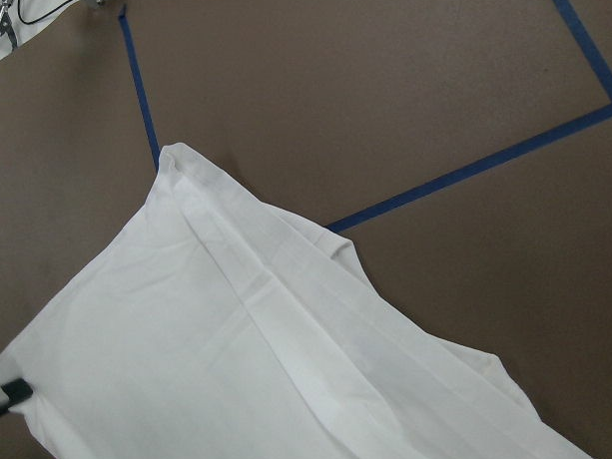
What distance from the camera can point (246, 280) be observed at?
42.4 cm

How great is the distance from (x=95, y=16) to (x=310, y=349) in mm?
484

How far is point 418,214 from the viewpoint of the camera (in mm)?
381

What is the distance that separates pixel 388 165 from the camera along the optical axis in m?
0.398

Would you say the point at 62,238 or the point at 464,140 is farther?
the point at 62,238

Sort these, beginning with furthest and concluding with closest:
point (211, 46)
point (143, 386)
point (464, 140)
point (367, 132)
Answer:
point (211, 46)
point (143, 386)
point (367, 132)
point (464, 140)

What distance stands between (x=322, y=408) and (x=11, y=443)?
0.360 m

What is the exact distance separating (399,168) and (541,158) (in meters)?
0.108

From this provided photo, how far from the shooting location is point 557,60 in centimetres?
36.5

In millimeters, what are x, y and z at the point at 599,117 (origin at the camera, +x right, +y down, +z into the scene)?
(221, -84, 347)

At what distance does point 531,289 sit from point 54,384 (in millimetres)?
467

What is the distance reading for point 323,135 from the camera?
1.397 feet

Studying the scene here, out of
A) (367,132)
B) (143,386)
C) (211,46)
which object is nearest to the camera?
(367,132)

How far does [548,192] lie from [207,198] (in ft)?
0.993

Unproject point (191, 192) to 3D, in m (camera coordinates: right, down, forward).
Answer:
(-0.116, -0.038, 0.467)

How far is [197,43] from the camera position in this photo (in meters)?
0.502

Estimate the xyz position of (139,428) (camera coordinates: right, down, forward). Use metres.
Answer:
(-0.158, 0.189, 0.436)

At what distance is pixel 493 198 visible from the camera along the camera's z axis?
0.363 m

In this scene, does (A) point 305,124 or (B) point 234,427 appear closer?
(B) point 234,427

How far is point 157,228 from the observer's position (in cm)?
47.4

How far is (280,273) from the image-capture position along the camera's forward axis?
0.412 m

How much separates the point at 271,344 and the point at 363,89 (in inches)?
9.58

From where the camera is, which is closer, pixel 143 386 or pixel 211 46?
pixel 143 386
